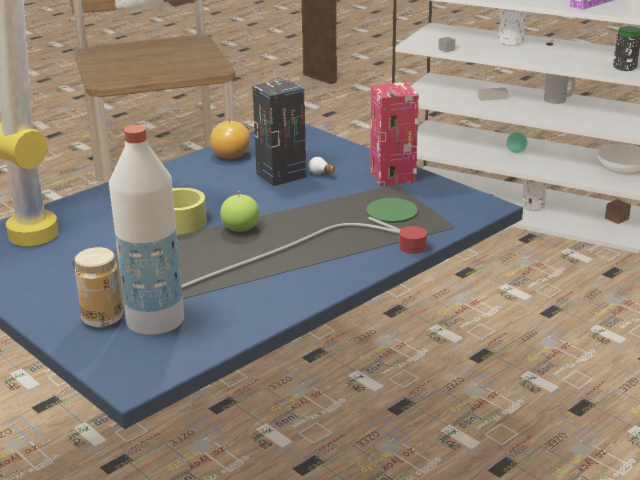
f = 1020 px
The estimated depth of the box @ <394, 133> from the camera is 193 cm.
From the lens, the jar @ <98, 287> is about 151 cm away.
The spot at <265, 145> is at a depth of 196 cm.
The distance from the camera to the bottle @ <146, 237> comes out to 145 cm.
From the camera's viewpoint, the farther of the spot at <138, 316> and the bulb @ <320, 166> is the bulb @ <320, 166>.
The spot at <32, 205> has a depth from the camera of 176 cm.
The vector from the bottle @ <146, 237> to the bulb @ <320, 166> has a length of 62 cm.
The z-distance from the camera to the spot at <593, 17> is 273 cm.
